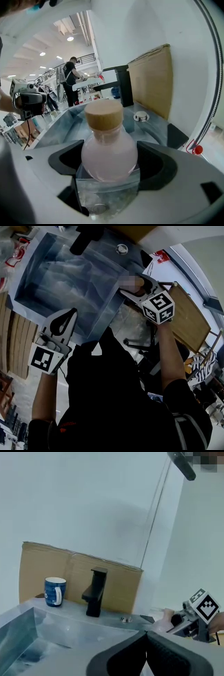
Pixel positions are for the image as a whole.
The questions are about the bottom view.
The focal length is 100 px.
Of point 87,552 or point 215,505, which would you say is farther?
point 215,505

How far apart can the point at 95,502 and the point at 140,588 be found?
0.45 m

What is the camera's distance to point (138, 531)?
0.46 meters

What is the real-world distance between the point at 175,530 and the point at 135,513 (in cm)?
38.8

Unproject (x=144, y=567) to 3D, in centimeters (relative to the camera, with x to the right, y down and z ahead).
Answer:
(13.9, 1.3, 43.9)

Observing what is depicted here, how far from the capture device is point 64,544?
48.7cm

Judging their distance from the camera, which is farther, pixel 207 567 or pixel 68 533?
pixel 207 567

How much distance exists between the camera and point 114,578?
0.44 meters

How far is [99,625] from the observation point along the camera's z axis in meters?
0.30

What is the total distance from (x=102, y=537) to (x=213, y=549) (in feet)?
2.93

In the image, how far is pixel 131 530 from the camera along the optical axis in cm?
46.2

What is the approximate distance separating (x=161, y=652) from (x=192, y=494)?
1.06 meters

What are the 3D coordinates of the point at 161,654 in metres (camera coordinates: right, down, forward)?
(0.036, 0.075, 0.059)

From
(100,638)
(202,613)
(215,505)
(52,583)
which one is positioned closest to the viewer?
(202,613)

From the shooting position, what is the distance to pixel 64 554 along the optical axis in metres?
0.47

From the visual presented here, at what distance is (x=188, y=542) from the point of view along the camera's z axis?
639mm

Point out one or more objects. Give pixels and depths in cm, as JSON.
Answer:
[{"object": "blue mug", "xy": [55, 592], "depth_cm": 33.7}]

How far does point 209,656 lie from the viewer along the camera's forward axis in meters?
0.03
